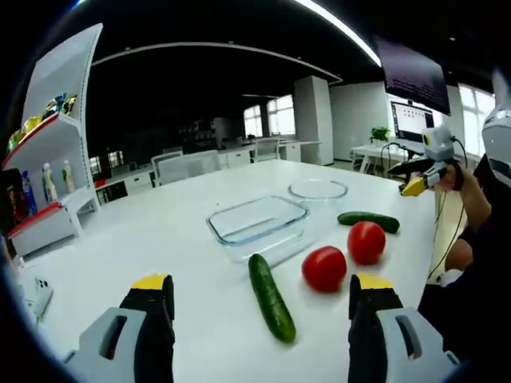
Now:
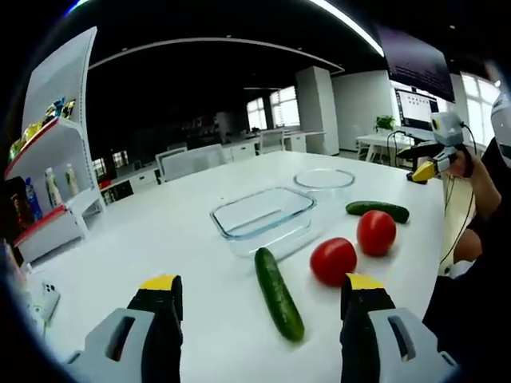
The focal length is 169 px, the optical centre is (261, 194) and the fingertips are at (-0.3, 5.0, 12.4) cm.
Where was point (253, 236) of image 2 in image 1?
[247, 243]
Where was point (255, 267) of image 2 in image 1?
[248, 272]
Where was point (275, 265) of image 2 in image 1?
[268, 270]
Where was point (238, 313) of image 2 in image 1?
[232, 316]
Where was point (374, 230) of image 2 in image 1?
[364, 240]
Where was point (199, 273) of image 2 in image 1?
[193, 276]
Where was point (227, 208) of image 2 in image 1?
[222, 214]
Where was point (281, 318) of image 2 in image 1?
[274, 321]
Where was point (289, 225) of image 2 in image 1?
[282, 233]
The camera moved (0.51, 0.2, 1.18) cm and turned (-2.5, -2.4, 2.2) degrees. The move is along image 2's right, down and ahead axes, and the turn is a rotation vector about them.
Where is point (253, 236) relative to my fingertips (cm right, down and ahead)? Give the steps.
In image 1: (247, 243)
Lens distortion: small
With the camera's turn undone = (247, 243) rotated by (2.5, 2.4, -2.2) degrees = (256, 235)
Shift in x = 256 - 253 = 3 px, too small to triangulate
Depth by eye: about 25.2 cm
Right of the camera = (x - centre x) * depth / focal length = (253 - 261) * 25.2 / 169 = -1.2 cm
Down from the camera = (y - centre y) * depth / focal length = (236 - 194) * 25.2 / 169 = 6.3 cm
Offset = (right, down, depth) - fingertips = (-1.2, 6.3, 25.2) - (-0.3, 5.0, 12.4) = (-0.9, 1.3, 12.8) cm
Is that point where the fingertips would close? no
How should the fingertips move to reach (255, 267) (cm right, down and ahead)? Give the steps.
In image 1: (248, 272)
Lens distortion: small
With the camera's turn undone = (248, 272) rotated by (2.5, 2.4, -2.2) degrees = (258, 263)
Shift in y = 263 - 267 = -4 px, too small to triangulate
Depth by eye: about 23.6 cm
Right of the camera: about -0.9 cm
Down from the camera: about 11.0 cm
Offset = (right, down, depth) - fingertips = (-0.9, 11.0, 23.6) - (-0.3, 5.0, 12.4) = (-0.6, 6.0, 11.2) cm
Is that point where the fingertips would close? no
